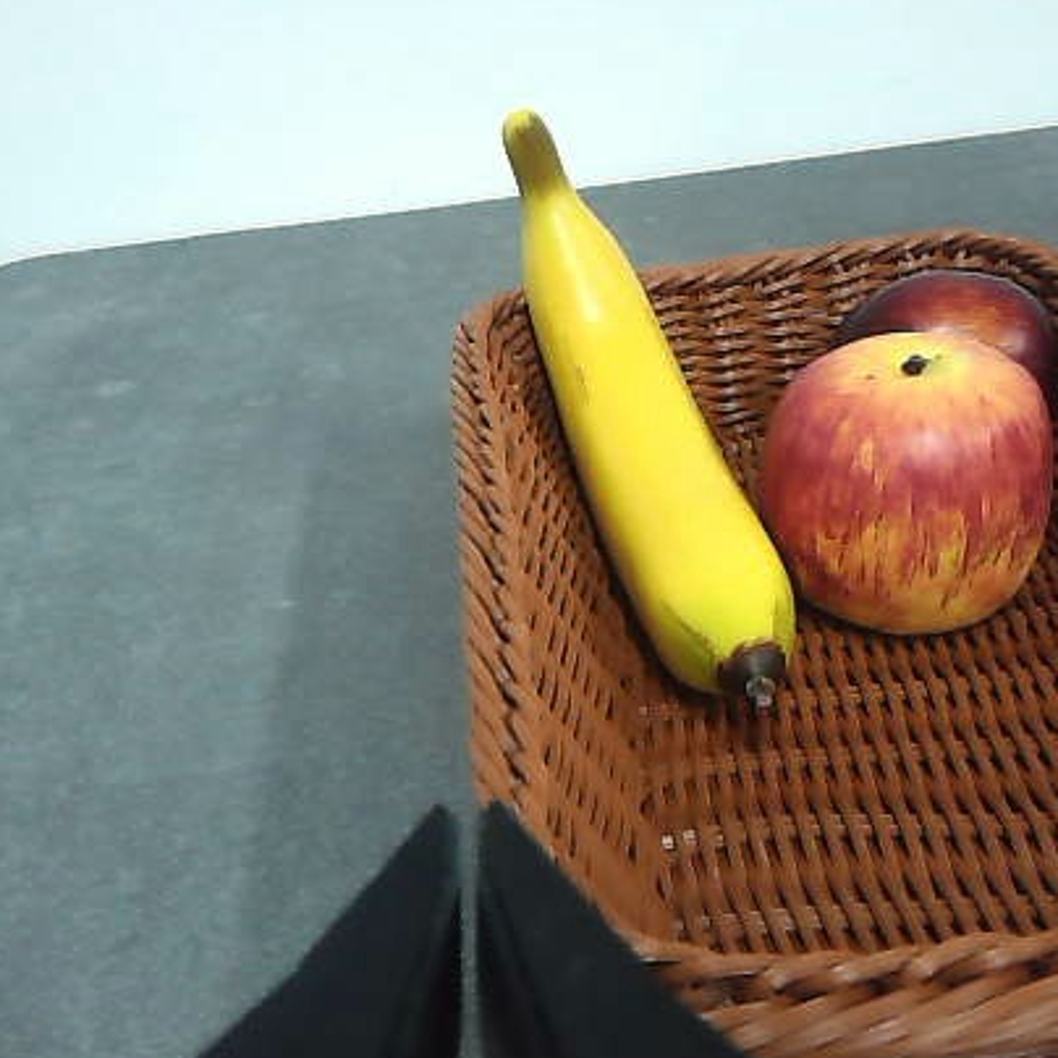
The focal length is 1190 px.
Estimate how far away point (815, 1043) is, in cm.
16.7
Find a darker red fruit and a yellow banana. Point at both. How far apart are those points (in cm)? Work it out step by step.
Darker red fruit: pixel (957, 310), depth ≈ 32.7 cm
Yellow banana: pixel (642, 438), depth ≈ 32.2 cm
Offset in the image plane ≈ 9.4 cm
Depth offset = 32.7 - 32.2 = 0.5 cm
Straight-line distance = √(offset in the image plane² + depth offset²) = √(9.4² + 0.5²) = 9.4 cm
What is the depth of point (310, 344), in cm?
55.1
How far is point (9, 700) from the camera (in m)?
0.35
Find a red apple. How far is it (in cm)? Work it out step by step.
Pixel: (907, 480)
Edge pixels: (906, 333), (906, 632)
Apparent span = 632 - 333 = 299 px
Actual span ≈ 7.5 cm
Depth = focal length × actual span / apparent span = 1190 × 7.5 / 299 = 29.8 cm
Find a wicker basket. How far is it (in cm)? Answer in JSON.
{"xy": [923, 841], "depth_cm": 25.6}
